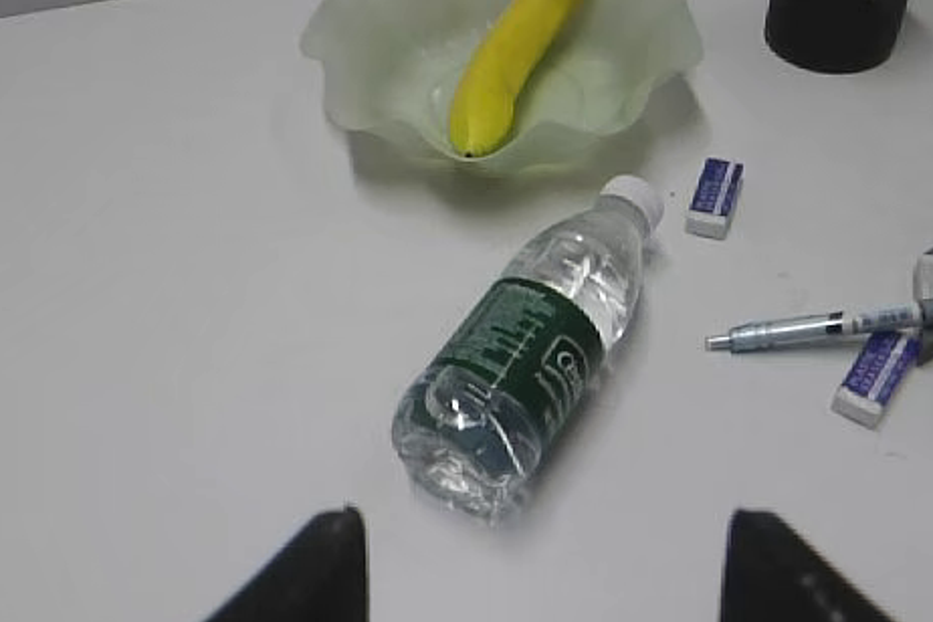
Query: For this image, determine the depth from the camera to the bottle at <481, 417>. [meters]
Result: 0.355
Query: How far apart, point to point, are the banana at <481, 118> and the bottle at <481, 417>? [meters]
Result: 0.210
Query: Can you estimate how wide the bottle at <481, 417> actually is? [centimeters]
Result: 5.4
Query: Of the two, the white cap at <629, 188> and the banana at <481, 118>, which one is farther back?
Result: banana
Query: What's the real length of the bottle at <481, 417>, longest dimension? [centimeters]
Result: 16.6
